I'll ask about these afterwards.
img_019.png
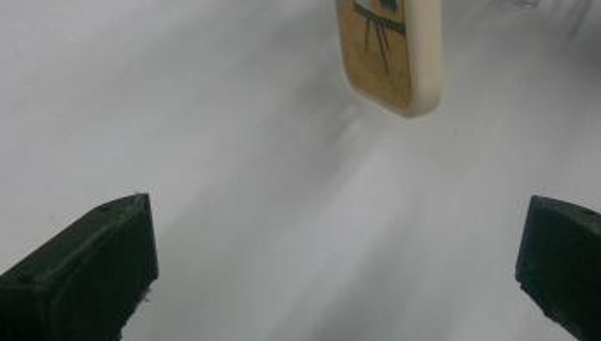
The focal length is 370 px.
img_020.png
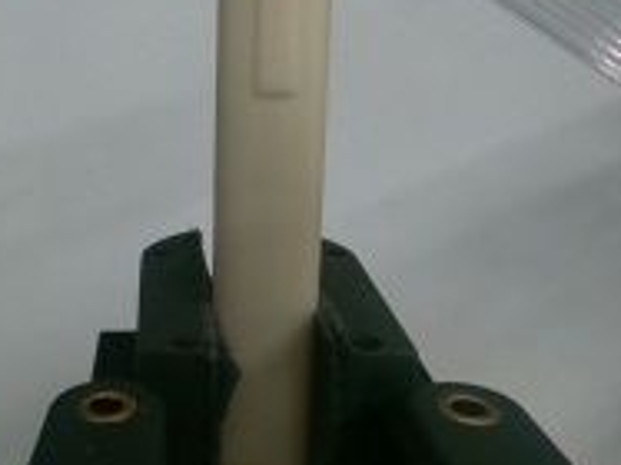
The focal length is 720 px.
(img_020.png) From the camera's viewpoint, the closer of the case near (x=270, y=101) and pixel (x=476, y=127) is the case near (x=270, y=101).
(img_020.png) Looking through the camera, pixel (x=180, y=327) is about 82mm away.
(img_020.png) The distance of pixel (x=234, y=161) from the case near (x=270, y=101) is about 8mm.
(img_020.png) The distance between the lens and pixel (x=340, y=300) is 91mm.
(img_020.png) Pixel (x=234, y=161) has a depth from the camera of 82mm.
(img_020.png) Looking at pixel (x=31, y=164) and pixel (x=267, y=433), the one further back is pixel (x=31, y=164).
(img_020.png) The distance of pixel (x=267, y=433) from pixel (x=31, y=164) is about 206mm.
